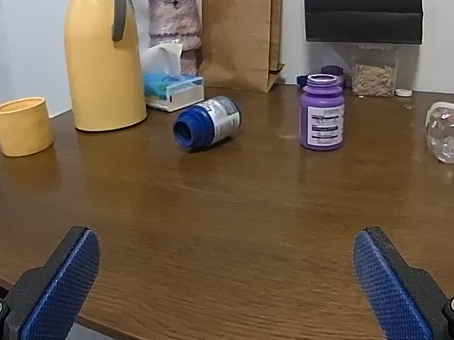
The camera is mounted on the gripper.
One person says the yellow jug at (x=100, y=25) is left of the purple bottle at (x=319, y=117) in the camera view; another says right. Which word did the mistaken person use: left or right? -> right
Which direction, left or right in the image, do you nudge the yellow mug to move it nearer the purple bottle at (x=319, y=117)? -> right
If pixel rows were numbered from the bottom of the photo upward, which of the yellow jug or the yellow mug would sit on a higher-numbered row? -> the yellow jug
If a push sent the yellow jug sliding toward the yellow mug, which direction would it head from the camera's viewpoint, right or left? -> left
